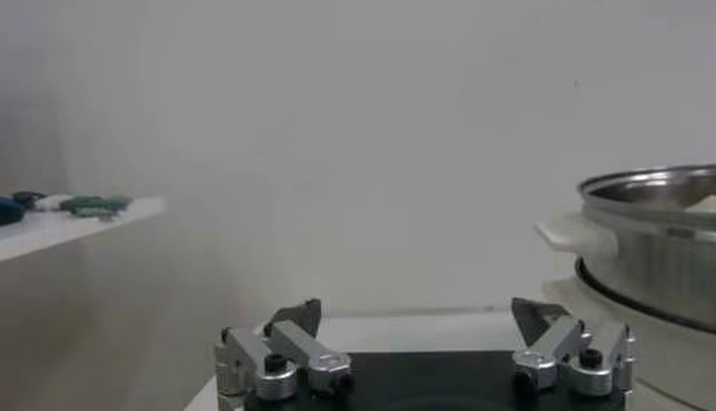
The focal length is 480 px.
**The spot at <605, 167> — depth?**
I'd say 64.6 centimeters.

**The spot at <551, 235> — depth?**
I'd say 34.9 centimeters.

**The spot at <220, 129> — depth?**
I'd say 73.2 centimeters.

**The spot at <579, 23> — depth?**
I'd say 62.1 centimeters.

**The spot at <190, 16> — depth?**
I'd say 71.2 centimeters.

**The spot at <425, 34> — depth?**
I'd say 65.8 centimeters.

